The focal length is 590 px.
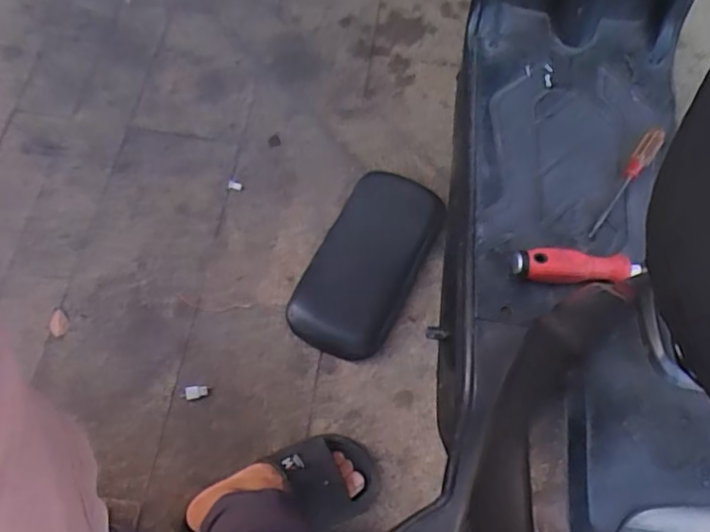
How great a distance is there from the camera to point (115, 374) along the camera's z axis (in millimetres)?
845

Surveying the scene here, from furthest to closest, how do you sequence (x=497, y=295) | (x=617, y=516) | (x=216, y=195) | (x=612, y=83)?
(x=216, y=195) → (x=612, y=83) → (x=497, y=295) → (x=617, y=516)

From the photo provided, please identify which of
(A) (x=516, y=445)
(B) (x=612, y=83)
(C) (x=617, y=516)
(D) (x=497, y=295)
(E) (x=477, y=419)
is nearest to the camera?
(C) (x=617, y=516)

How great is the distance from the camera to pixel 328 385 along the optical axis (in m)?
0.862

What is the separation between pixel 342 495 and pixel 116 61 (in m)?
0.859

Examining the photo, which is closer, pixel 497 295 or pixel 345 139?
pixel 497 295

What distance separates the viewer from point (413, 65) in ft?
3.704

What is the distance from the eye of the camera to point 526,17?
777 mm

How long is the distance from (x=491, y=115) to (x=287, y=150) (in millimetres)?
423

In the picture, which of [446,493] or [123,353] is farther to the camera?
[123,353]

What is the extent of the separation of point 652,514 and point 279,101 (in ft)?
2.854

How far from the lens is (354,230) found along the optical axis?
0.948 metres

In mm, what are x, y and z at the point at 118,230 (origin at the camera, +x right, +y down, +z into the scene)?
(-363, -54, 915)

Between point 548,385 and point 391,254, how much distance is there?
0.578m

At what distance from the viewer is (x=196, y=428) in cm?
83.2

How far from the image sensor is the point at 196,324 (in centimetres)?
88.1

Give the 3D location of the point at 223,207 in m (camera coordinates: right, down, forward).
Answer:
(-0.212, -0.094, 0.959)

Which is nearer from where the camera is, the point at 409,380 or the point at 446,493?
the point at 446,493

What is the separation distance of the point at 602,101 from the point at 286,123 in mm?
528

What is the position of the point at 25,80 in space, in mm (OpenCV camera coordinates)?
(-555, -312, 1005)

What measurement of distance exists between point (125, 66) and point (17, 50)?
203 millimetres

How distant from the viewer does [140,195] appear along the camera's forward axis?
94.8 cm

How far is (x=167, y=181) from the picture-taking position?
95.8 cm
